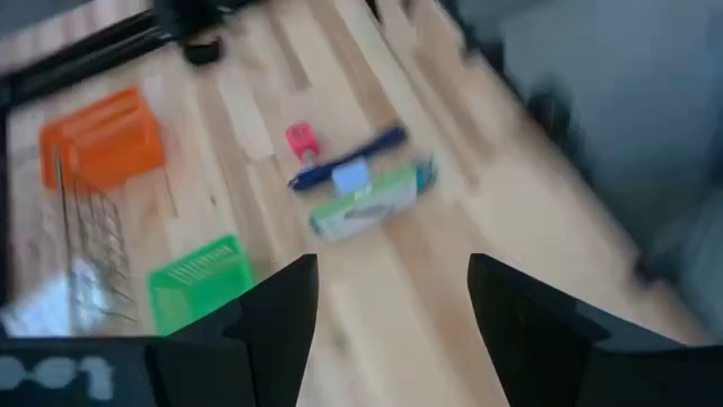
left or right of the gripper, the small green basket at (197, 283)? Left
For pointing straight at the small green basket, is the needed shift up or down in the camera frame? Down
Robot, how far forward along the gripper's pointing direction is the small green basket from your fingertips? Around 29.2 cm
